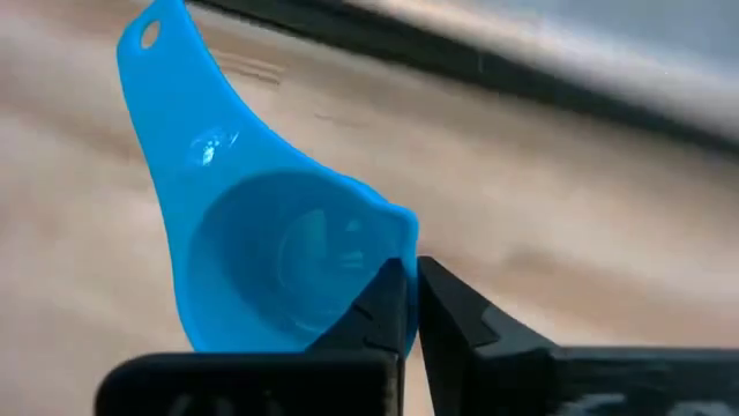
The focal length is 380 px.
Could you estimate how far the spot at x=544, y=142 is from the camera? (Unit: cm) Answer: 19.9 cm
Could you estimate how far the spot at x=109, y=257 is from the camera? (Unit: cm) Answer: 21.4 cm
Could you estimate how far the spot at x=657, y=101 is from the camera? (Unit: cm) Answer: 18.1 cm
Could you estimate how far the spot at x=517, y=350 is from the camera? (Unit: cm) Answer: 5.7 cm
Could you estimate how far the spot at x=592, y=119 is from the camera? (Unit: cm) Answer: 19.7 cm
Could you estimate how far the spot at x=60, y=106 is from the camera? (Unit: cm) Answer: 22.2 cm
